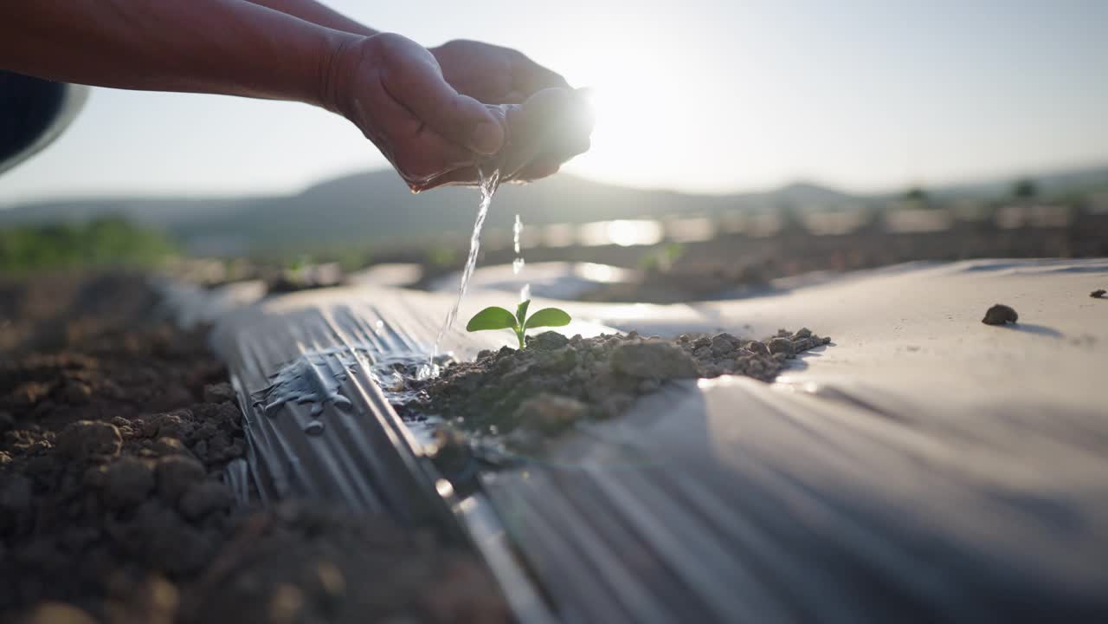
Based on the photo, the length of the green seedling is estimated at 6.2 cm.
